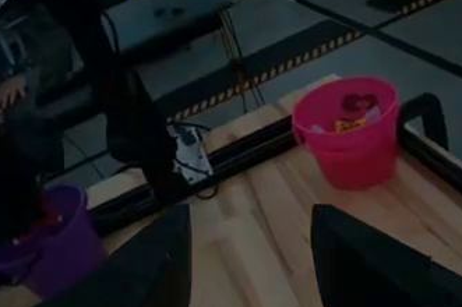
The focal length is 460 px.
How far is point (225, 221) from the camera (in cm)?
71.5
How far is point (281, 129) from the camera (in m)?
0.84
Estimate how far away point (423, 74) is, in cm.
239.6
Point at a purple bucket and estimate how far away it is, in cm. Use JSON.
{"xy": [49, 261], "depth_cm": 60.8}
